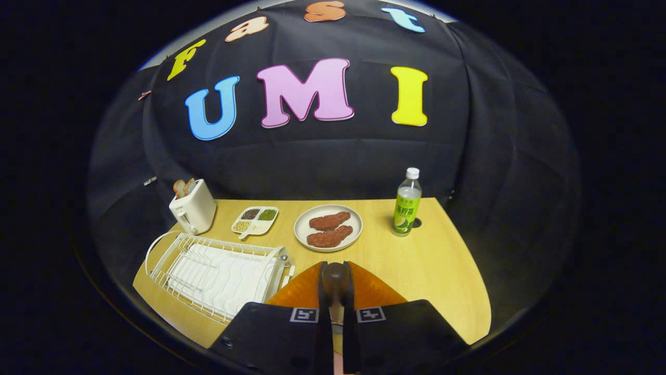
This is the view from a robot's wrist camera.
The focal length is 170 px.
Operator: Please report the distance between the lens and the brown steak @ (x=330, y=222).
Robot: around 47.0 cm
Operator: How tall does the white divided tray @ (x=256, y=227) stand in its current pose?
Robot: around 1.5 cm
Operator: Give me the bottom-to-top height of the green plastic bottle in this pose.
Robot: around 19.3 cm
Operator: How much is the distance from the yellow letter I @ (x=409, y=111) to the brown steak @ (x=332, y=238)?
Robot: around 56.8 cm
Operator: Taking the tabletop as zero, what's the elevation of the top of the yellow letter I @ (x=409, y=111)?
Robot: around 51.7 cm
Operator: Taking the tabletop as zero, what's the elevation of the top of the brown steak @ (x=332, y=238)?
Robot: around 2.0 cm
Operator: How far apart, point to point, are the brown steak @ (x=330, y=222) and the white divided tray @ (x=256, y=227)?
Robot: around 23.3 cm
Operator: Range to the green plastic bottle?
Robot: around 35.3 cm
